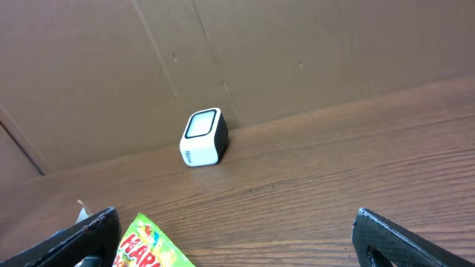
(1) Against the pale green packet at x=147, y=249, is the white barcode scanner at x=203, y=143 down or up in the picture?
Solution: up
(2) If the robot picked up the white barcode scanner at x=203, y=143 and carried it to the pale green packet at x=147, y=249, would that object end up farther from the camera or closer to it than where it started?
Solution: closer
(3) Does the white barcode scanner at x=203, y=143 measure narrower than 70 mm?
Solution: nope
